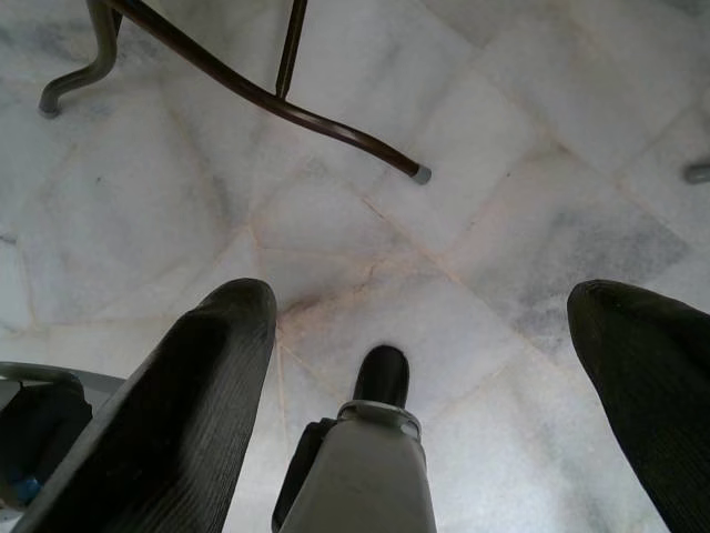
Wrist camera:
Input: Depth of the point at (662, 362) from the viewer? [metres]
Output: It's roughly 0.069 m from the lens.
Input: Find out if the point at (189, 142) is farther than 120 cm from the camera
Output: No
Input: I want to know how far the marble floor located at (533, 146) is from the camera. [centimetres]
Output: Maybe 66.1 cm.
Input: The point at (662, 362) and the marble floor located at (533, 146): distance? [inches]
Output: Around 25.9 in, point to point.
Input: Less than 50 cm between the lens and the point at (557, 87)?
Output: No
